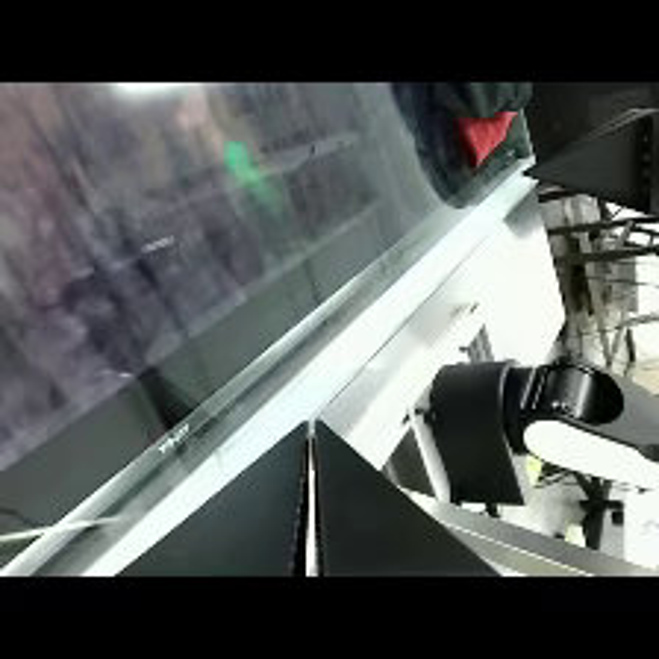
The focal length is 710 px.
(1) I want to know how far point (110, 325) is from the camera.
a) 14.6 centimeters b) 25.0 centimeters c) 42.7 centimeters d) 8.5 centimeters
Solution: c
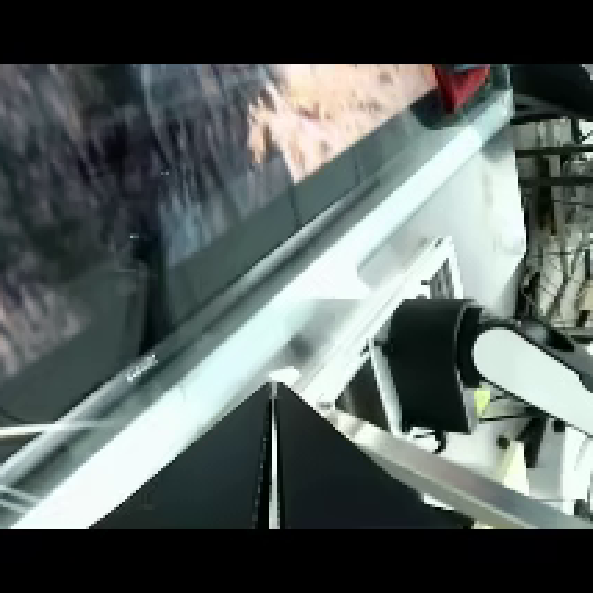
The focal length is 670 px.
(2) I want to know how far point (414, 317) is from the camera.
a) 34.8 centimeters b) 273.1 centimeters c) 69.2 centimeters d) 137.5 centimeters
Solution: c
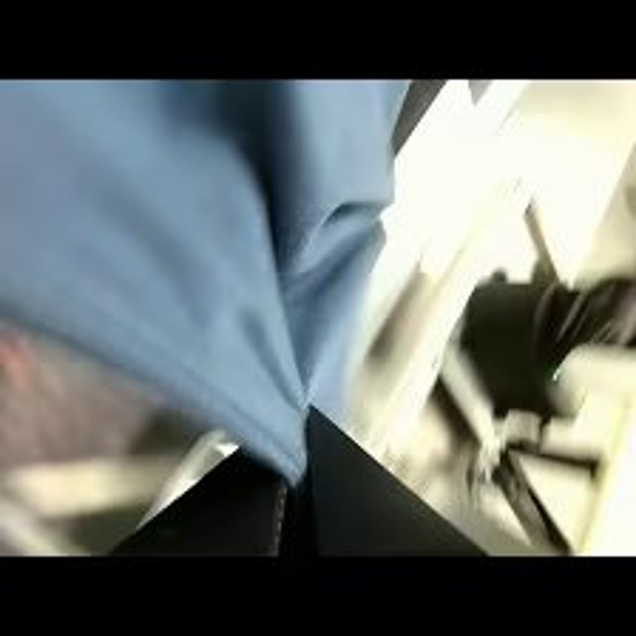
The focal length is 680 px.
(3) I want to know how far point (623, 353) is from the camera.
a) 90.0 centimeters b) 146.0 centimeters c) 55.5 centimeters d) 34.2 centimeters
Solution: c
